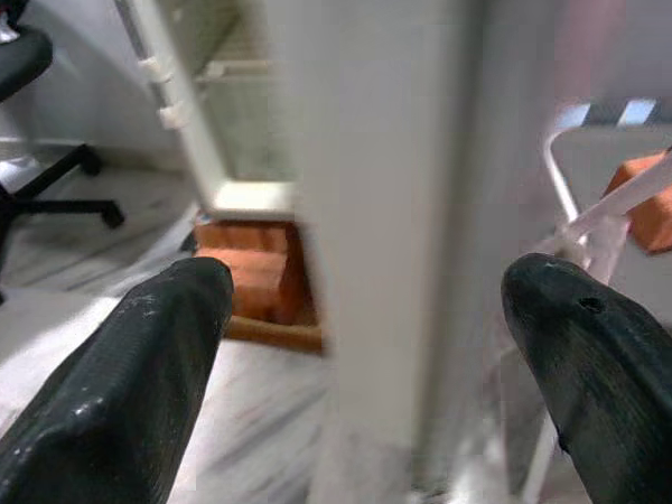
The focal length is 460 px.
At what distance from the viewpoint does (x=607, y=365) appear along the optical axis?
65 millimetres

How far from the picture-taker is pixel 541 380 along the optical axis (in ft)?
0.280

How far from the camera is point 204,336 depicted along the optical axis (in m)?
0.084

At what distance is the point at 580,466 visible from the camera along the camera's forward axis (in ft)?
0.244

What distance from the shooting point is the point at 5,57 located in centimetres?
93.9

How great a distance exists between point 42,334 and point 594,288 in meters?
1.195

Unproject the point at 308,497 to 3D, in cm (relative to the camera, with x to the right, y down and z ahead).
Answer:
(-4.7, 41.1, 75.3)

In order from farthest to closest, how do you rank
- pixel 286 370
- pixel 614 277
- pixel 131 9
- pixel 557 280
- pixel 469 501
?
pixel 286 370 → pixel 469 501 → pixel 131 9 → pixel 614 277 → pixel 557 280

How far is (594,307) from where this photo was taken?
0.074m

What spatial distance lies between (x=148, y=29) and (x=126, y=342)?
720 millimetres

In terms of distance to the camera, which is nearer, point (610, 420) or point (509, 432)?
point (610, 420)

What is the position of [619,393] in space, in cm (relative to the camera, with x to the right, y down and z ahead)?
(4.0, 2.0, 6.3)

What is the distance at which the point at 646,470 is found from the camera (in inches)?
2.35

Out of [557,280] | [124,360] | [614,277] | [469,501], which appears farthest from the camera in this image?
[469,501]

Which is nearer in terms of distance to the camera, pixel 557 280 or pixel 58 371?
pixel 58 371

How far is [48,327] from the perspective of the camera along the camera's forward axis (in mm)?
1034

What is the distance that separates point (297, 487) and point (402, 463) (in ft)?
0.603

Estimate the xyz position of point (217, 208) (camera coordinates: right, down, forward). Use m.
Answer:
(-0.232, -0.084, 0.893)

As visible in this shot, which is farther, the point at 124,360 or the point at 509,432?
the point at 509,432

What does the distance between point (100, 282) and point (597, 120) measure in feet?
3.624

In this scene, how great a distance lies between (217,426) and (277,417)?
11.2cm

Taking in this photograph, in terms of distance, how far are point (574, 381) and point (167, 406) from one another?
6.5 centimetres

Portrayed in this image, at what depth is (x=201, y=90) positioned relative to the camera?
0.793 m
